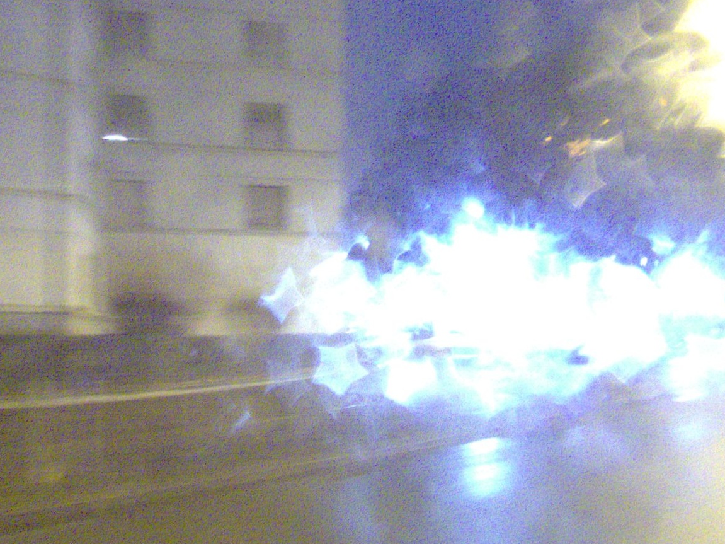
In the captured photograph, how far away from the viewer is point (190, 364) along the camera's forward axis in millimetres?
12502

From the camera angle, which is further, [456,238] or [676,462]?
[456,238]

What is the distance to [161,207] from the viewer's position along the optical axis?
22.4 meters

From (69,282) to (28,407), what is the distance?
24.8 feet

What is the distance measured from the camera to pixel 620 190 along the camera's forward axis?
31.3m

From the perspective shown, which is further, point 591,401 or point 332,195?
point 332,195

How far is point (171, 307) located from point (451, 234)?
37.2 m

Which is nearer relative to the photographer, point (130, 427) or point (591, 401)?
point (130, 427)

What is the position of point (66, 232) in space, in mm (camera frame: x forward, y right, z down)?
(16495, -8193, -1066)

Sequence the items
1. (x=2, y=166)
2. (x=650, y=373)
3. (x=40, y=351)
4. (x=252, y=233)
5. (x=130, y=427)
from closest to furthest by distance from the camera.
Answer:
1. (x=130, y=427)
2. (x=40, y=351)
3. (x=2, y=166)
4. (x=650, y=373)
5. (x=252, y=233)

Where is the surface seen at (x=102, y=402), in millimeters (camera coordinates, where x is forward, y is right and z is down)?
(10429, -4606, 2204)

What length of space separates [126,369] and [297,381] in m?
3.87

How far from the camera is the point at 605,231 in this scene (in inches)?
1167

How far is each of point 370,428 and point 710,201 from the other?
30.0 meters

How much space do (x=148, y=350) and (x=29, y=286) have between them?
21.1 feet

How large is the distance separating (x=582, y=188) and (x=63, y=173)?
84.6 ft

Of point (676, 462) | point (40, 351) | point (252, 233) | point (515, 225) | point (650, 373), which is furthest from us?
point (515, 225)

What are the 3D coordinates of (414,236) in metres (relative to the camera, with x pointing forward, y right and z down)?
(41.33, 3.29, -2.21)

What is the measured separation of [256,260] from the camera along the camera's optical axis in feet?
75.9

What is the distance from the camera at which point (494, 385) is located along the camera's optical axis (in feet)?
43.7

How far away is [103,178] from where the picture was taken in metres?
21.9

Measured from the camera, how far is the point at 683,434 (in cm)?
818

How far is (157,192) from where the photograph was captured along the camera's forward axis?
73.3ft
